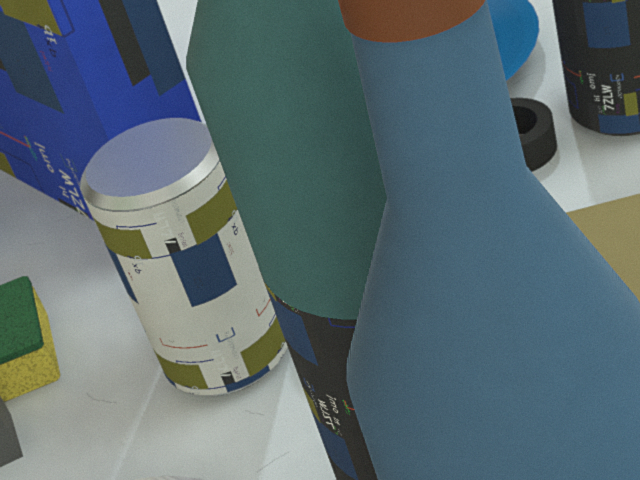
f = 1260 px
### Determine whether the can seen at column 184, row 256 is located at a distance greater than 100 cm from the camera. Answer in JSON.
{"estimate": false}

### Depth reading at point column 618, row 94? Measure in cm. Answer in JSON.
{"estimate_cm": 65.9}

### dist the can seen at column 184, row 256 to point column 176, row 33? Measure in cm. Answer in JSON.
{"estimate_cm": 40.3}

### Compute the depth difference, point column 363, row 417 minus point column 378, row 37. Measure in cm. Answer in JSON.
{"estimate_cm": 6.0}

